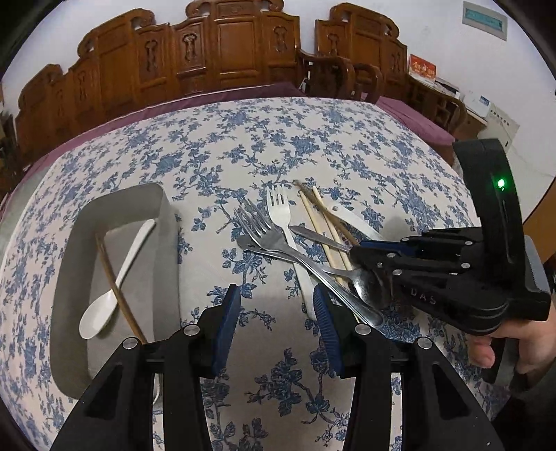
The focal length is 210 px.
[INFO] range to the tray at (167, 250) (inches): 6.7
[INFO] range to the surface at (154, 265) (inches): 5.3
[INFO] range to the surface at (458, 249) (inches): 5.1
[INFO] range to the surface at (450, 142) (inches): 29.9
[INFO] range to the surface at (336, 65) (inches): 22.4
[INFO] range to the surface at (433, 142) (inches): 29.4
